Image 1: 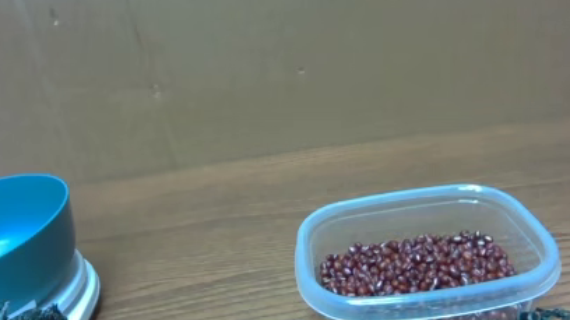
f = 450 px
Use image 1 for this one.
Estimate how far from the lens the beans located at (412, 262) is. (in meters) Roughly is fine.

Roughly 0.32 metres

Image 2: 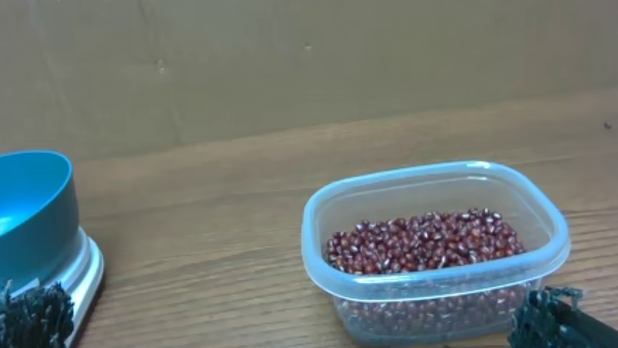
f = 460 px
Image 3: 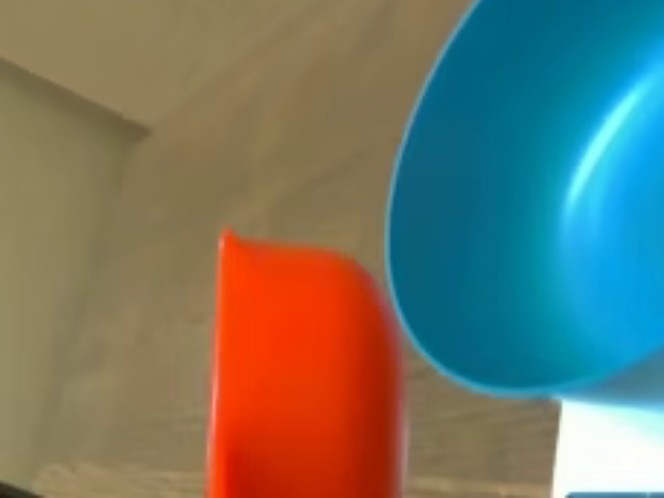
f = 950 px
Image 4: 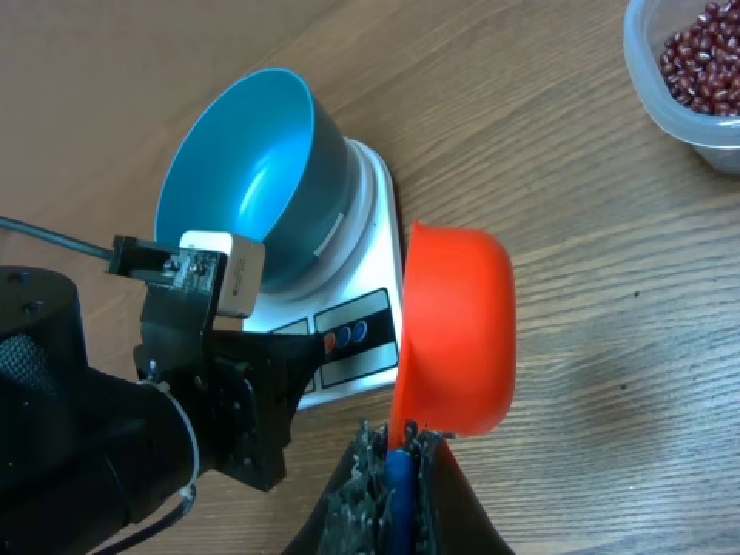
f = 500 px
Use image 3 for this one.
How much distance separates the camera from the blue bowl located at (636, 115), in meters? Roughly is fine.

Roughly 0.36 metres

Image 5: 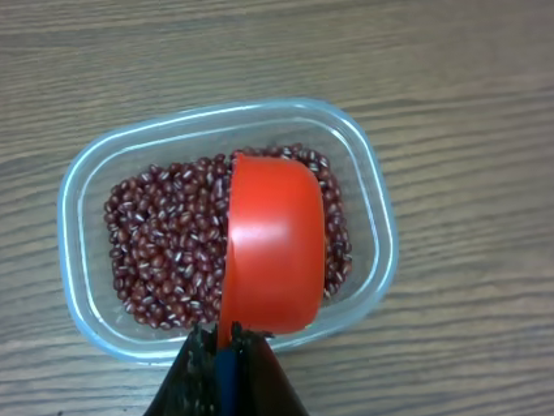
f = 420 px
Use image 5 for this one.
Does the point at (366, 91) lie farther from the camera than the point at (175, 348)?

Yes

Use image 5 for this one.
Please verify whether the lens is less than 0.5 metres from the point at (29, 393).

Yes

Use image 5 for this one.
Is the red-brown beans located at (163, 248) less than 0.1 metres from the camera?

No

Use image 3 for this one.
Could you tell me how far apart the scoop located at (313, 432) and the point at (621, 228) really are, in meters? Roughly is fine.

Roughly 0.25 metres

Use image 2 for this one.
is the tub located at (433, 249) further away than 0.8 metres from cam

No

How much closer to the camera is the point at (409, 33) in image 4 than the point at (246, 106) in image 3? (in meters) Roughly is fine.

0.36 metres

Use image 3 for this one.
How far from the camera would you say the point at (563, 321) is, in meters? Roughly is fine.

Roughly 0.35 metres

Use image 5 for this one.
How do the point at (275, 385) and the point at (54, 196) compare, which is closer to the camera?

The point at (275, 385)

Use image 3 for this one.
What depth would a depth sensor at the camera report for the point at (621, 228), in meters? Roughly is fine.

Roughly 0.36 metres

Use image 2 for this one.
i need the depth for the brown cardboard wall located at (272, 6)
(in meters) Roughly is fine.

Roughly 0.56 metres

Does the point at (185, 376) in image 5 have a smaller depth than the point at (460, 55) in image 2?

Yes

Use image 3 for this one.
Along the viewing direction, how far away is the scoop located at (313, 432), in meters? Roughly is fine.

Roughly 0.14 metres

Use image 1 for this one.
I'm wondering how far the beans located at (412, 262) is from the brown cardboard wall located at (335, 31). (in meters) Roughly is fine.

Roughly 0.34 metres

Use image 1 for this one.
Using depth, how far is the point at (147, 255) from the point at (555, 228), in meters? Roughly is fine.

Roughly 0.39 metres

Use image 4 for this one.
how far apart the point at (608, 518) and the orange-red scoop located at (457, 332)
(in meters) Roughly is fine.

Roughly 0.19 metres

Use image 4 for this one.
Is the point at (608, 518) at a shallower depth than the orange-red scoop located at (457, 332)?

No

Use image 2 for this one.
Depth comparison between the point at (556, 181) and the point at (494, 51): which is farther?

The point at (494, 51)

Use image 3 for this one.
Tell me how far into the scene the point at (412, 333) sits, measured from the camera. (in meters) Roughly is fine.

Roughly 0.32 metres

